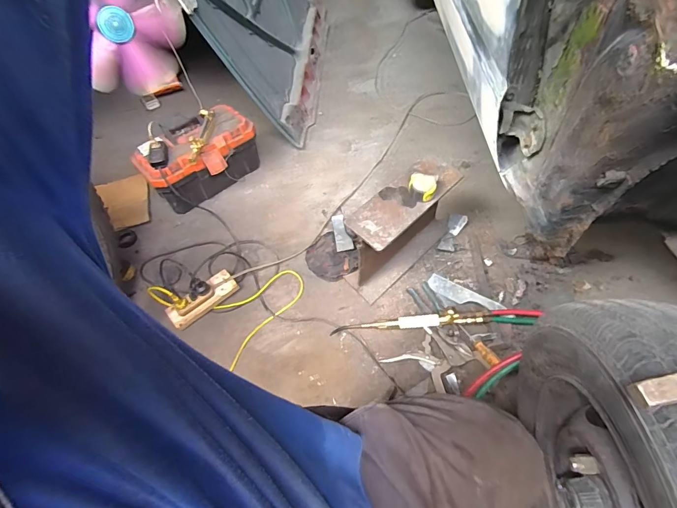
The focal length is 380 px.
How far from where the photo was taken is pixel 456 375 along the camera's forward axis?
0.95m

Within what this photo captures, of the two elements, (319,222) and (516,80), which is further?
(319,222)

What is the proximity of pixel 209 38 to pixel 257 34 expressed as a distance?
32.9 centimetres

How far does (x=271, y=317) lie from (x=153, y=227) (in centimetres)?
55.5

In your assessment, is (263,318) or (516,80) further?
(263,318)

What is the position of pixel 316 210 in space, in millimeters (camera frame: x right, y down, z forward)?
(-77, -149, 1317)

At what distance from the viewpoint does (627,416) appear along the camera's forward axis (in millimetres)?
379

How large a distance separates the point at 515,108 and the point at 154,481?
67.2 centimetres

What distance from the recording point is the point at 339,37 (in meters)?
2.00

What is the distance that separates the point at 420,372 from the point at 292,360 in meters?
0.33

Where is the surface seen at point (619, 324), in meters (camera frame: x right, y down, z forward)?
(0.320, 0.080, 0.437)

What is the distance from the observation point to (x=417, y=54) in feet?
6.32

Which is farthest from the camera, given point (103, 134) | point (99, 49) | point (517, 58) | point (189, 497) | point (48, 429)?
point (103, 134)

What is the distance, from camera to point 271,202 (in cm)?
135.6

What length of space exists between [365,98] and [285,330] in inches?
44.86

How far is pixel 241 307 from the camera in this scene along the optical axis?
1106 mm

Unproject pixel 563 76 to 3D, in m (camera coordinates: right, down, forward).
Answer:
(0.314, -0.248, 0.535)

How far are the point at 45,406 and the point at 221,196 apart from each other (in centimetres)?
128.3

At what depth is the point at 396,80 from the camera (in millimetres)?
1786

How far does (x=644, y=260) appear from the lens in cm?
109.8

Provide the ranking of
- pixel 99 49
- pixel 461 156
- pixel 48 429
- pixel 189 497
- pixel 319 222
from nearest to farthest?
pixel 48 429 < pixel 189 497 < pixel 99 49 < pixel 319 222 < pixel 461 156

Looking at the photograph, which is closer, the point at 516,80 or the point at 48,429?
the point at 48,429

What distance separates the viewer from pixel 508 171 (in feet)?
2.37
